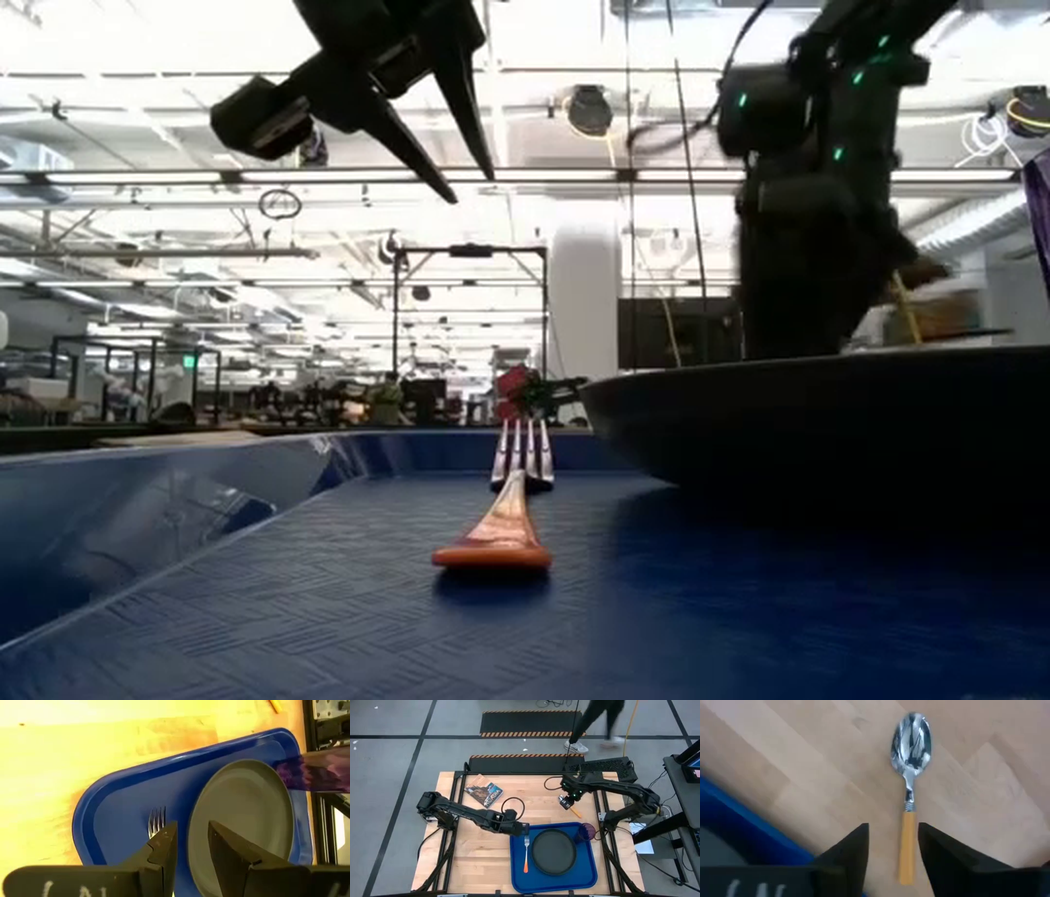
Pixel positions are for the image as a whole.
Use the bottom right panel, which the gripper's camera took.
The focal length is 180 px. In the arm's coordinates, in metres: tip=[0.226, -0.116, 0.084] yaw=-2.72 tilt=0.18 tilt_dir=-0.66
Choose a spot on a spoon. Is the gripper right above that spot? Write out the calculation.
Spoon: pixel (910, 782)
Where the gripper would land: (892, 800)
Gap right in the picture ≈ 0.019 m
Gap up in the picture ≈ 0.020 m
Picture right, in the arm's axes = (cos(yaw), sin(yaw)) = (cos(-2.72), sin(-2.72)) = (-0.912, -0.409)
Picture up, in the arm's axes = (-sin(yaw), cos(yaw)) = (0.409, -0.912)
Move = gap right × picture right + gap up × picture up = 0.019 × (-0.912, -0.409) + 0.020 × (0.409, -0.912) = (-0.009, -0.026) m
New position = tip + move = (0.226, -0.116) + (-0.009, -0.026) = (0.217, -0.142) m
Length of the move = √((-0.009)² + (-0.026)²) = 0.028 m
Lined up (within 0.02 m)? 0.028 ≥ 0.02, so no
